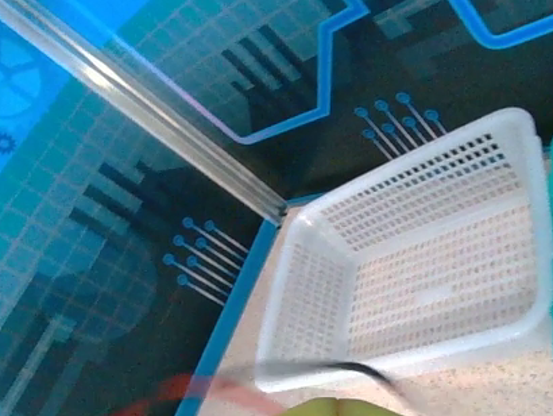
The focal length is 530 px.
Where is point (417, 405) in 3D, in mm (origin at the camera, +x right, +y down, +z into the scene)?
(148, 208, 534)

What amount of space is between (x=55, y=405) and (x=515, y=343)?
0.640 m

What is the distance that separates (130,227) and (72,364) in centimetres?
22.2

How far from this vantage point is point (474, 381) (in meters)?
0.501

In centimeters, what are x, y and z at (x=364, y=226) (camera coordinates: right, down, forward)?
(11.8, 2.4, 69.6)

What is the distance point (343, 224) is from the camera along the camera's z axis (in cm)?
70.8

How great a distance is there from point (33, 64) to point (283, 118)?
375 mm

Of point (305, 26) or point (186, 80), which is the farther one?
point (186, 80)

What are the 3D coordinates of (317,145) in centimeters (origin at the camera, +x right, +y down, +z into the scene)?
(6.6, -9.8, 83.2)

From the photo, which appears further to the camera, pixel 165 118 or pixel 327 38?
pixel 165 118

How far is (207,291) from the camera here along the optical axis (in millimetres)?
941

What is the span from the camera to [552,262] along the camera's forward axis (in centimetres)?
39.0

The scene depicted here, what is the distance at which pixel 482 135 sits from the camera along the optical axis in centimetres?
55.3

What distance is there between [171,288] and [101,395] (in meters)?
0.194

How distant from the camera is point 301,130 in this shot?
2.671ft

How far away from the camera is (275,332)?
62.2 centimetres

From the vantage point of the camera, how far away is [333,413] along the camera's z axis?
3.19 inches

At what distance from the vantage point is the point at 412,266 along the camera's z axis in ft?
2.123

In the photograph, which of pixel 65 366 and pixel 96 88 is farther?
pixel 96 88

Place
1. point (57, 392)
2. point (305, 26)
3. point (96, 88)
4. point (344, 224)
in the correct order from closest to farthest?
point (305, 26)
point (344, 224)
point (57, 392)
point (96, 88)

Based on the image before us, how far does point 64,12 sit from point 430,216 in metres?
0.601

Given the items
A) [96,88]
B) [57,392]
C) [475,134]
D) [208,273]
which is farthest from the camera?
[208,273]

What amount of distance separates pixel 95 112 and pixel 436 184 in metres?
0.548
